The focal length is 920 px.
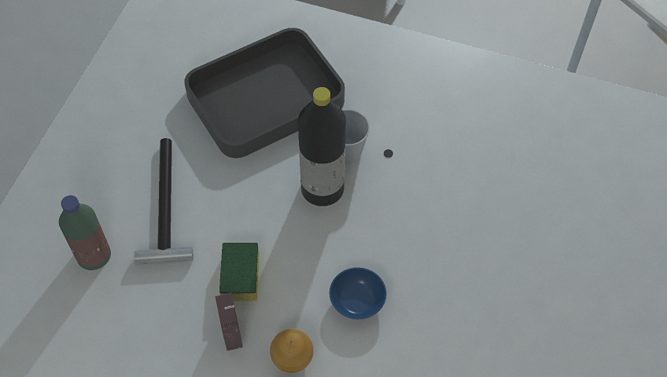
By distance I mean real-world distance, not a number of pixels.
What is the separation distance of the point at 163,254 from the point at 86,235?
160 mm

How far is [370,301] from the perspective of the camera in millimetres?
1732

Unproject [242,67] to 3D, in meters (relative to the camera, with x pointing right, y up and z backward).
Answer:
(-0.201, 0.267, -2.031)

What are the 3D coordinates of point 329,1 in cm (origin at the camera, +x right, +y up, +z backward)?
(-1.4, 62.0, -303.7)

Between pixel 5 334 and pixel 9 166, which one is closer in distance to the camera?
pixel 5 334

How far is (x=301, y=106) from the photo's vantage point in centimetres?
197.6

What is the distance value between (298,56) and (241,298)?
0.606 metres

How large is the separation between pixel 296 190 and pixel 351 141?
16.5 centimetres

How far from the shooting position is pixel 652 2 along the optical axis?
2.420 meters

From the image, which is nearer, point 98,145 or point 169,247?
point 169,247

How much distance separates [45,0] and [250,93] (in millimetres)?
1359

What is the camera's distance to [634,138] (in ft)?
6.365

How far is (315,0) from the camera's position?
9.969ft

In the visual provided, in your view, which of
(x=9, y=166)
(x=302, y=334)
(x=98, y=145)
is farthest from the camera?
(x=9, y=166)

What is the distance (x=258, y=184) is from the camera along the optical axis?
6.147 ft

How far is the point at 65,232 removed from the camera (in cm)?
165.3

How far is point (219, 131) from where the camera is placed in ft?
6.364
